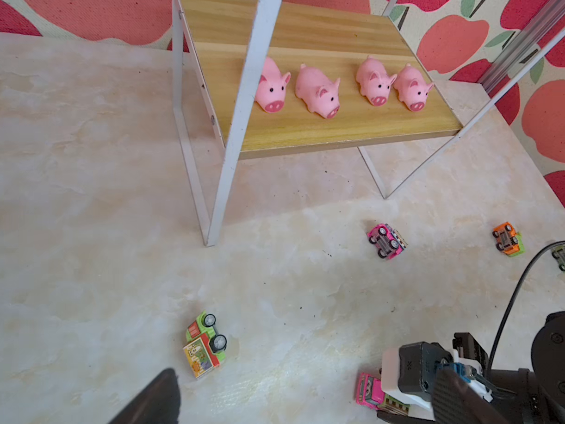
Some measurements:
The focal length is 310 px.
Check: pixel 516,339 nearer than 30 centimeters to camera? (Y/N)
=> N
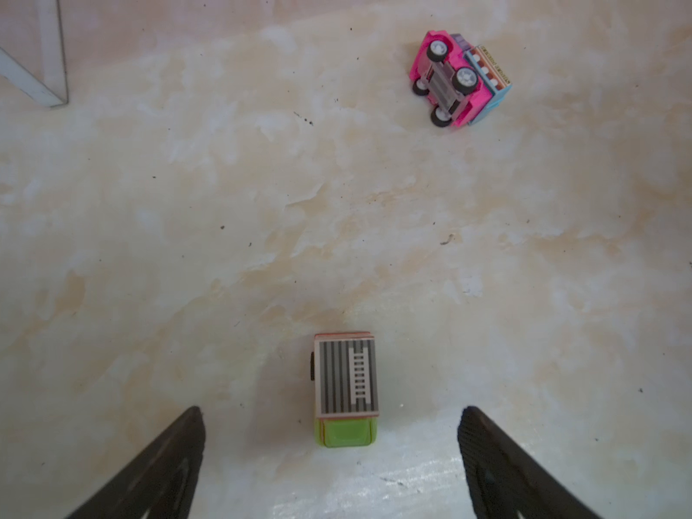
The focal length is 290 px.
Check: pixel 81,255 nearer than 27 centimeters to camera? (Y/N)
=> Y
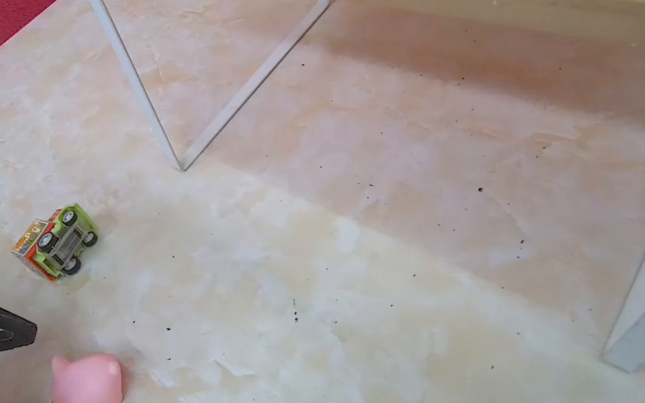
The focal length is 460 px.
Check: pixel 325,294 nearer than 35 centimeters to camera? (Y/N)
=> Y
